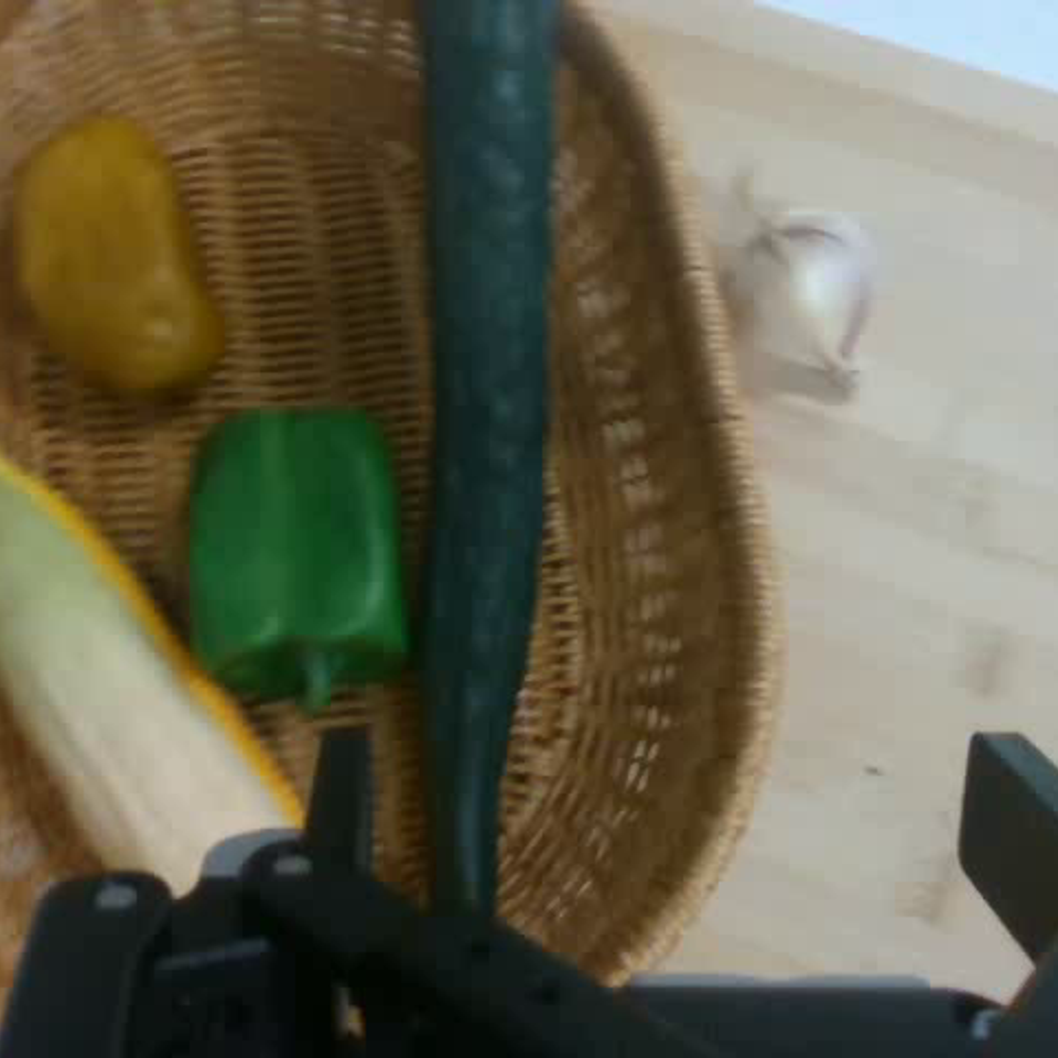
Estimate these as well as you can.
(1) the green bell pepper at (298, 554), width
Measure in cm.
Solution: 5.9 cm.
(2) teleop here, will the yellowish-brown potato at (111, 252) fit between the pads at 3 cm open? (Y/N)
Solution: N.
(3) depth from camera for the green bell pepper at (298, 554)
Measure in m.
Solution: 0.368 m.
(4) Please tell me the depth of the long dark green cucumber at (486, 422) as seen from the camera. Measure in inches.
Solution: 13.9 in.
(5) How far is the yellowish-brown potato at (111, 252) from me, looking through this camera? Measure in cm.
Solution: 40.2 cm.
